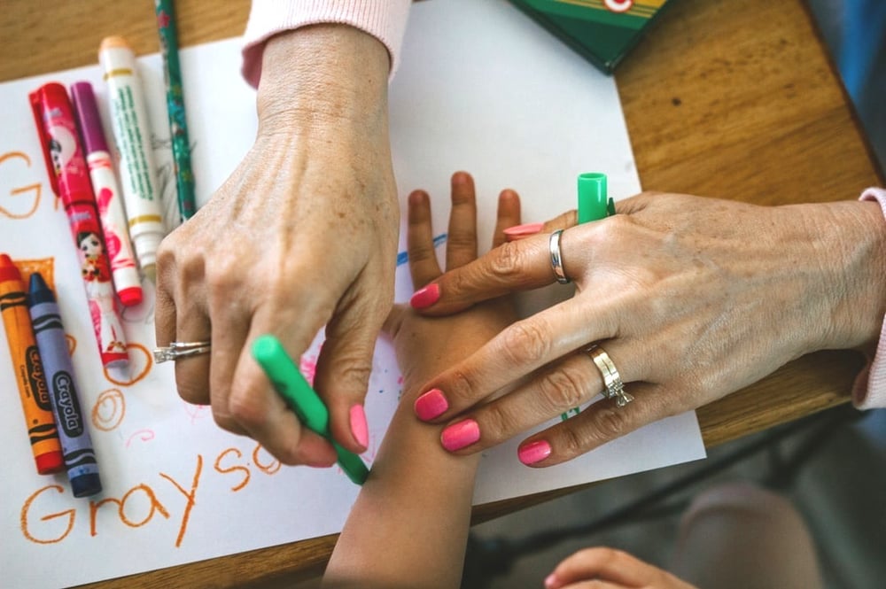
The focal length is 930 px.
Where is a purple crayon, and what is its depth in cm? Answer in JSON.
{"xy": [62, 391], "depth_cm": 40.7}
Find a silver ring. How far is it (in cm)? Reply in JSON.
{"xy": [610, 376], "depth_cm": 36.7}
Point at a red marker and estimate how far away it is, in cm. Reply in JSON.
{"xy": [81, 213], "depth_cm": 42.7}
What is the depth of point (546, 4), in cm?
44.6
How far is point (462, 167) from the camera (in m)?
0.44
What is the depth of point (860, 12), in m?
0.40
